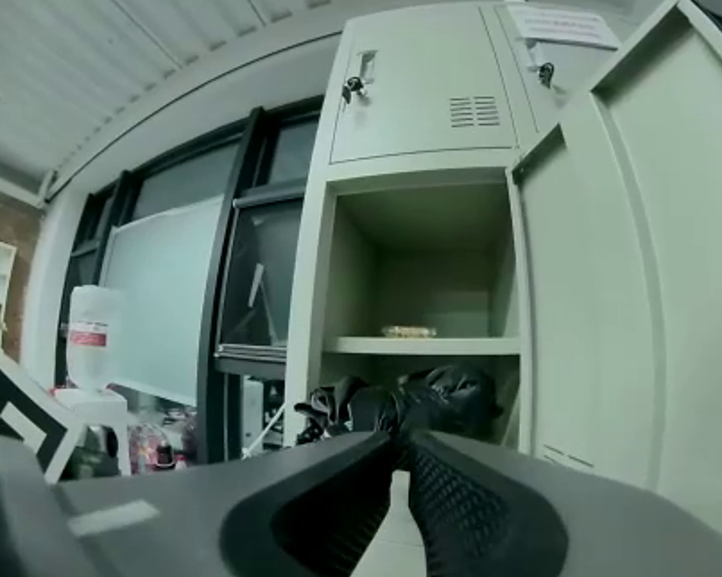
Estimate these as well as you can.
Q: Given 0.88 m, is the surface at (264, 223) nearer the camera than that? (yes/no)
A: No
Q: Depth of the shelf near (423, 350) from the viewer? A rough figure will do. Answer in a sentence.
A: The picture puts the shelf near (423, 350) at a depth of 0.32 m.
Q: Find which of the umbrella near (398, 404) and the surface at (312, 206) lies farther from the camera. Answer in a sentence.
A: Out of the umbrella near (398, 404) and the surface at (312, 206), the one further from the camera is the surface at (312, 206).
Q: Which sits further from the lens, the surface at (344, 151) or the surface at (160, 160)? Answer in a sentence.
A: Given the surface at (160, 160) and the surface at (344, 151), the farther one from the lens is the surface at (160, 160).
Q: Is the surface at (412, 61) farther from the camera than the surface at (196, 133)? (yes/no)
A: No
Q: Where along the depth axis is the surface at (224, 357), counting from the camera? A rough figure will do. Answer in a sentence.
A: From the viewpoint of this photo, the surface at (224, 357) is 1.21 m away.
Q: How far off is the shelf near (423, 350) from the umbrella near (398, 404)? A rough figure will do. Answer in a sentence.
A: The shelf near (423, 350) lies at a distance from the umbrella near (398, 404) of about 0.13 m.
